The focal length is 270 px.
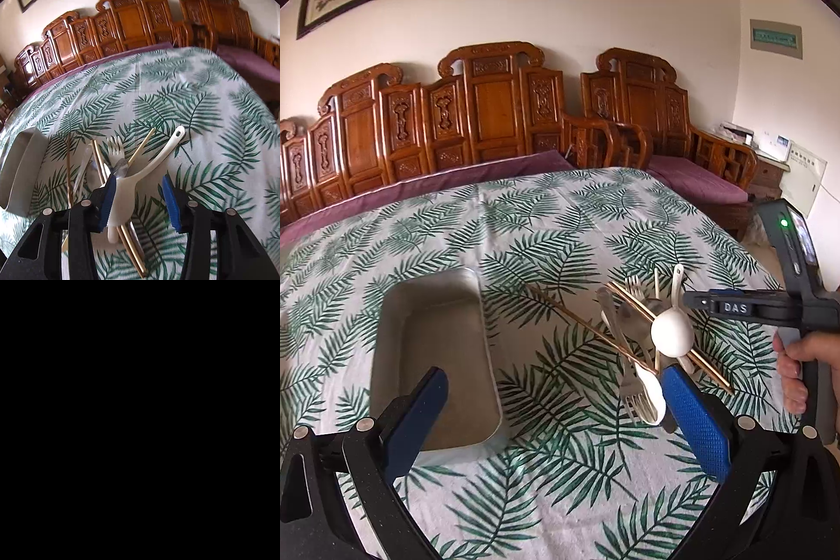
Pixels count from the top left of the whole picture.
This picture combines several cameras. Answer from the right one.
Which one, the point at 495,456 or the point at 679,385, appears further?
the point at 495,456

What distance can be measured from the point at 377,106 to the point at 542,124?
866 mm

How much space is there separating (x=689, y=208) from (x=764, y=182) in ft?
3.856

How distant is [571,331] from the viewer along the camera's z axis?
30.6 cm

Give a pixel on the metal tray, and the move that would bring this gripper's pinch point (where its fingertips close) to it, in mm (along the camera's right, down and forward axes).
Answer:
[435,328], offset (-152, 17, 172)

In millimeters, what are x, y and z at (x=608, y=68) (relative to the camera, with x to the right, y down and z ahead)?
(270, -1156, 1084)

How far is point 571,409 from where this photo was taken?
235mm

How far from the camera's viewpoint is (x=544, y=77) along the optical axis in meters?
1.046

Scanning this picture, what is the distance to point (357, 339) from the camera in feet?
0.917

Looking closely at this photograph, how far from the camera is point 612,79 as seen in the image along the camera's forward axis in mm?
1122

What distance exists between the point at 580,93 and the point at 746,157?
3.033ft

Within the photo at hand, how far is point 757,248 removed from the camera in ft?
4.578

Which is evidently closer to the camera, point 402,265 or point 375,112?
point 402,265

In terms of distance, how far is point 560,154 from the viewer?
3.898 feet

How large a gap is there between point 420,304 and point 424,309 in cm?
1.0

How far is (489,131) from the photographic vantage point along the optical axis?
1.117 metres

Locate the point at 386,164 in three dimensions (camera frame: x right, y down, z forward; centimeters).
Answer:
(-85.4, -58.7, 102.1)

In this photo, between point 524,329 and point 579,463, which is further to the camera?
point 524,329
